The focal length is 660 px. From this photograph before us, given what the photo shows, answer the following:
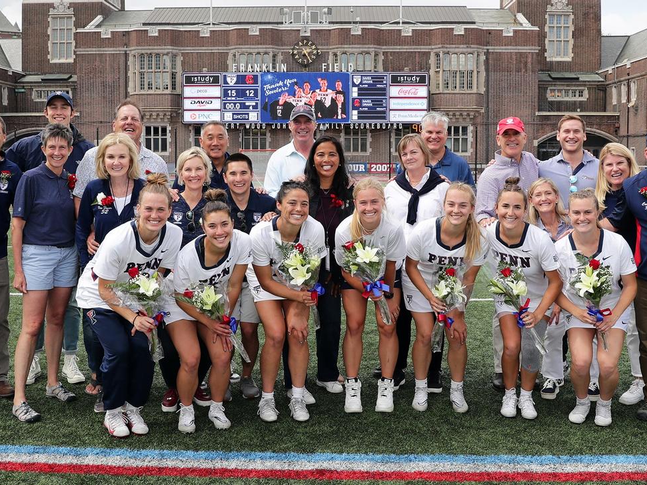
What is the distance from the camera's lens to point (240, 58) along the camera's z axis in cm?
3857

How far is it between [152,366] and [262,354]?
0.76 metres

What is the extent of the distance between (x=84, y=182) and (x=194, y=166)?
93 centimetres

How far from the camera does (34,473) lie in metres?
3.73

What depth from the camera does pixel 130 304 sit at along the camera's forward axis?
4295 mm

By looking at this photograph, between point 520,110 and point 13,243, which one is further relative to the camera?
point 520,110

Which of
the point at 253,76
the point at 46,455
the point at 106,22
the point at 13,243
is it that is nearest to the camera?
the point at 46,455

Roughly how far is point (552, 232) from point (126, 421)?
350 cm

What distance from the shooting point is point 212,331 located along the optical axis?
4492 mm

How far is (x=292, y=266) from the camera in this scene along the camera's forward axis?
14.8ft

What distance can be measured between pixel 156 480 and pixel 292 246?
174cm

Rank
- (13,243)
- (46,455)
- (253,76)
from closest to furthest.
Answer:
(46,455), (13,243), (253,76)

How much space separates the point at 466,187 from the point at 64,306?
313cm

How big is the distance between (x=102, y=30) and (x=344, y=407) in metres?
39.7

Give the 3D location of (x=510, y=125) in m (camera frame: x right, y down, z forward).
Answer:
(1.57, -0.99, 5.62)

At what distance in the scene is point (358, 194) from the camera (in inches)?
183

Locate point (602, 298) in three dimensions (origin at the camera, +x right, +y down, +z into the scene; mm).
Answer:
(1975, 399, 4738)

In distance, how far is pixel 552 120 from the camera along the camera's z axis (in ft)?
132

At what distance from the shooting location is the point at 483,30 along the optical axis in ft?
128

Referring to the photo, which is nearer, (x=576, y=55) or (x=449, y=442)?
(x=449, y=442)

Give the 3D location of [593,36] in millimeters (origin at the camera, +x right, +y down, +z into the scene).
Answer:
(18220, -13939, 45210)

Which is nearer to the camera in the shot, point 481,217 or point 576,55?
point 481,217

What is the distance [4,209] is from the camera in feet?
16.7
